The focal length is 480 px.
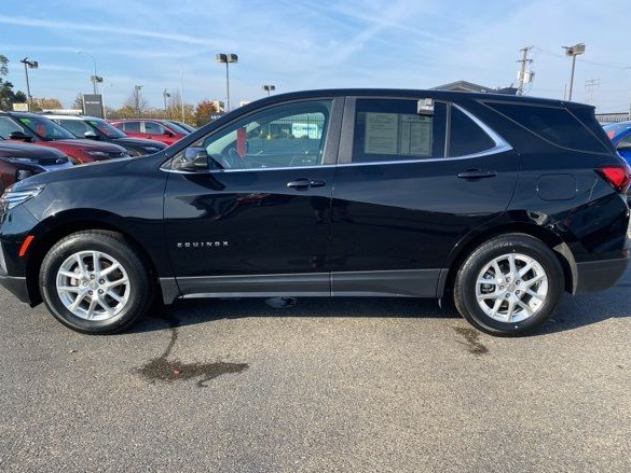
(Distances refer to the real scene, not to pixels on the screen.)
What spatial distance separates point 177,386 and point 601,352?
2891 millimetres

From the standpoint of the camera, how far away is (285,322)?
3856 mm

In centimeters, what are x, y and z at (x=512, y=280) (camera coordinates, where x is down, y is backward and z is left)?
(33, -358, -147)

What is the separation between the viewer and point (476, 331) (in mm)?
3746

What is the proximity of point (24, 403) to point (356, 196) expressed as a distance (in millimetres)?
2409

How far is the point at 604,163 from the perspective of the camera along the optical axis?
355cm

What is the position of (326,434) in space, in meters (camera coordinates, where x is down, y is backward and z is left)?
(1.02, -2.46, -0.06)

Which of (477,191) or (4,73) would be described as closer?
(477,191)

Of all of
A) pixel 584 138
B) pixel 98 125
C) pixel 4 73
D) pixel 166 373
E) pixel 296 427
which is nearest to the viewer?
pixel 296 427

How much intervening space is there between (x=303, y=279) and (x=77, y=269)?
168 centimetres

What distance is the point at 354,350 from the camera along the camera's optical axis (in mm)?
3378

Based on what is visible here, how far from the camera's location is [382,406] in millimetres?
2710

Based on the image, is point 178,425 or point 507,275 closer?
point 178,425

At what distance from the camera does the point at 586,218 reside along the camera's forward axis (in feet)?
11.6

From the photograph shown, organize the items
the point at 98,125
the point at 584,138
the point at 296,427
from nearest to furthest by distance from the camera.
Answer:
1. the point at 296,427
2. the point at 584,138
3. the point at 98,125

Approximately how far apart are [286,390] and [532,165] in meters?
2.36

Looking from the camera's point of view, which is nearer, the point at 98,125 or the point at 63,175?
the point at 63,175

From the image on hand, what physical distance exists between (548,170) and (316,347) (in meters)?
2.12

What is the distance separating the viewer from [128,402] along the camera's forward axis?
108 inches

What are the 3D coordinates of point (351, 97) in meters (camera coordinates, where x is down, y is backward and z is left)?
(-1.04, -3.62, -0.27)

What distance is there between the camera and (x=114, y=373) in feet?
10.1

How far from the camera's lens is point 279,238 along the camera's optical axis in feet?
11.4

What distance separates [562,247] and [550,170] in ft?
1.92
